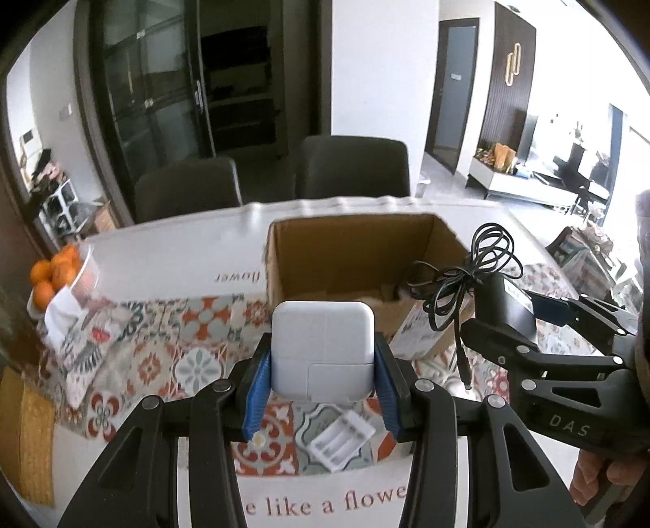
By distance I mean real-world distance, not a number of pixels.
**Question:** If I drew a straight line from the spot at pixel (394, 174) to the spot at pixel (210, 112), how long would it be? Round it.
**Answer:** 2.95 m

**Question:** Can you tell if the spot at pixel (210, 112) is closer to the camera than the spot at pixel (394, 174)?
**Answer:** No

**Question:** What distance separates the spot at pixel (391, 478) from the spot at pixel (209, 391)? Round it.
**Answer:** 0.29 m

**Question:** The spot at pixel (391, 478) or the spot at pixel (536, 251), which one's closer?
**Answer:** The spot at pixel (391, 478)

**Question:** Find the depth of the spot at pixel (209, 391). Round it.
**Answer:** 0.07 m

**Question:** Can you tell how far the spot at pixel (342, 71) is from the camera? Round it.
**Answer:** 0.97 m

